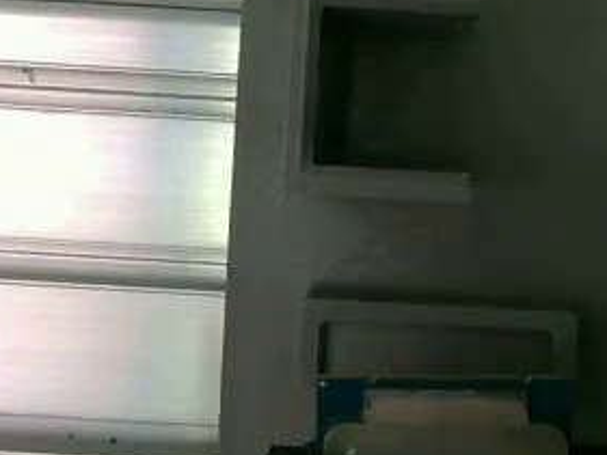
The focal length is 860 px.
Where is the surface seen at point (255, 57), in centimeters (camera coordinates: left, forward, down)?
(1.0, 18.6, -3.7)

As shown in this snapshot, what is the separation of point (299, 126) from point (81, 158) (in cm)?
7.0

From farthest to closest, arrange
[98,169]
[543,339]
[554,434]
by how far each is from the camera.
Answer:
[98,169]
[543,339]
[554,434]

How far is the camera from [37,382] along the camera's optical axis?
0.673 ft

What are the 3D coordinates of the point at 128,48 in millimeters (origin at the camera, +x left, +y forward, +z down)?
(39, 194, -40)

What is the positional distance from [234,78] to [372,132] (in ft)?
0.111

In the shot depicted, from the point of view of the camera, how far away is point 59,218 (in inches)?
7.87

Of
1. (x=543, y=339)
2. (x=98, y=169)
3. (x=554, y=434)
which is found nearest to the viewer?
(x=554, y=434)

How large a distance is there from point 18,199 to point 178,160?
0.037 m

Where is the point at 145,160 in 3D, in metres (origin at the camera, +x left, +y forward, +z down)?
(0.035, 0.196, -0.015)

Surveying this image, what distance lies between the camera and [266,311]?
0.628 feet

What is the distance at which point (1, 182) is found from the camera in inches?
7.86

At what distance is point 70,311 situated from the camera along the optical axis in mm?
202

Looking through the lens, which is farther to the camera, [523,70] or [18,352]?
[18,352]

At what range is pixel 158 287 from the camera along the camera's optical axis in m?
0.200

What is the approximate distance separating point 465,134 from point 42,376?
4.35 inches

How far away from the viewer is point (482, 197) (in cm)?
18.5

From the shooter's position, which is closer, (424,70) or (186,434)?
(424,70)

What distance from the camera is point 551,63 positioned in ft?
0.592

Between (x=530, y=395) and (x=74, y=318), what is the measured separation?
10.6 centimetres

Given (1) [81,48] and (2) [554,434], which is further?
(1) [81,48]

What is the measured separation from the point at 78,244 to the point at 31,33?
4.9 centimetres

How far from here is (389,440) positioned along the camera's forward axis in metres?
0.145
